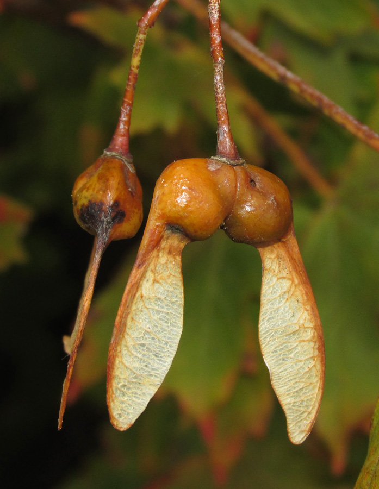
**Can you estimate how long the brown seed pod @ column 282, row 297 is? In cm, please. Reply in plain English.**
I'd guess 3.1 cm.

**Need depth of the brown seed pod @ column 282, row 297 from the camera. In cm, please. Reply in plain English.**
I'd say 9.3 cm.

